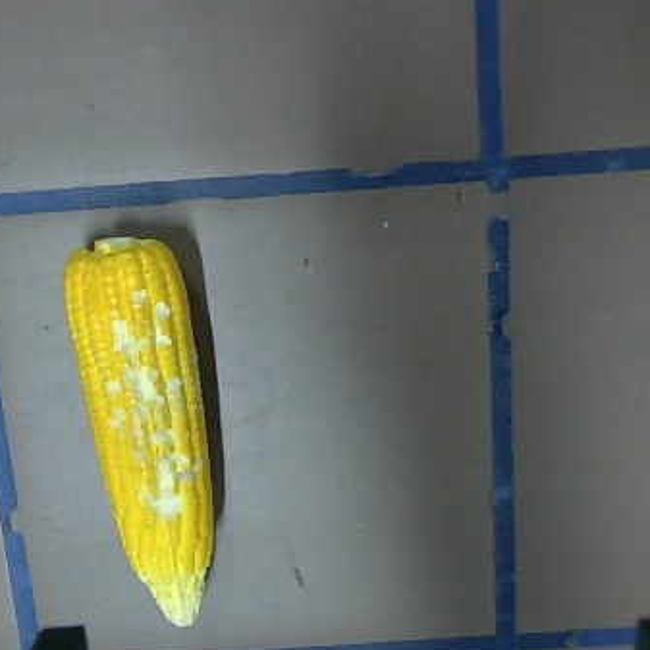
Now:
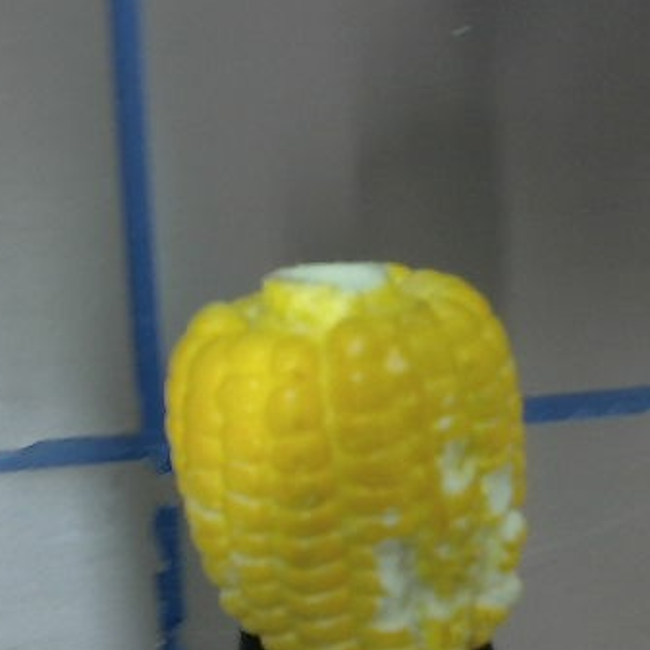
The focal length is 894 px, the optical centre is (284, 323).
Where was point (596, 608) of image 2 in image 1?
out of view
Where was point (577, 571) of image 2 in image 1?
out of view
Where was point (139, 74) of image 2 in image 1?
out of view
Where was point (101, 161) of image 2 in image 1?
out of view
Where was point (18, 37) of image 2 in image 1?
out of view
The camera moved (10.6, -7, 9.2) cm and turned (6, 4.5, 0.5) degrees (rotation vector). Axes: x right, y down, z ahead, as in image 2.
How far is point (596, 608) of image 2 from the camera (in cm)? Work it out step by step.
In image 1: out of view, so can't triangulate
Depth by eye ≈ 33.8 cm
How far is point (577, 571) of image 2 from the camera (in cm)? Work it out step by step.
In image 1: out of view, so can't triangulate
Depth by eye ≈ 33.5 cm
